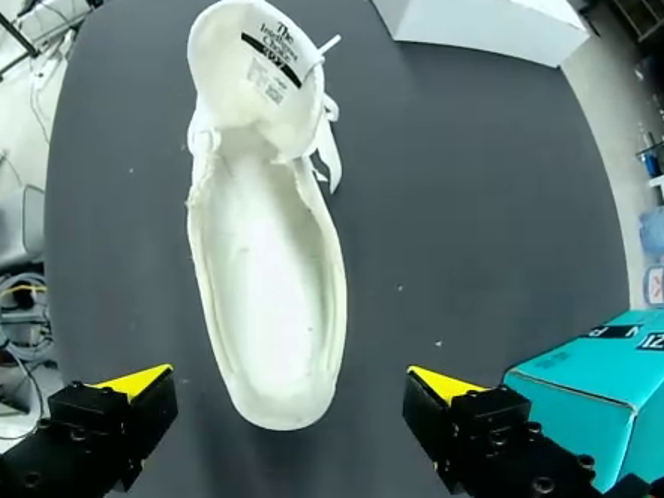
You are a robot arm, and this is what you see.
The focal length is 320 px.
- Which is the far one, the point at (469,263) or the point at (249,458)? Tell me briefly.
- The point at (469,263), it's more distant.
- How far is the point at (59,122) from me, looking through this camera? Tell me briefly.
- Estimated at 23.3 cm.
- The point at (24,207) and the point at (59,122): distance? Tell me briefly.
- Somewhere around 69.0 cm.
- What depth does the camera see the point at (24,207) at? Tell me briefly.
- Approximately 59.3 cm.
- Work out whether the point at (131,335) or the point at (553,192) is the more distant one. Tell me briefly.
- The point at (553,192) is the more distant one.
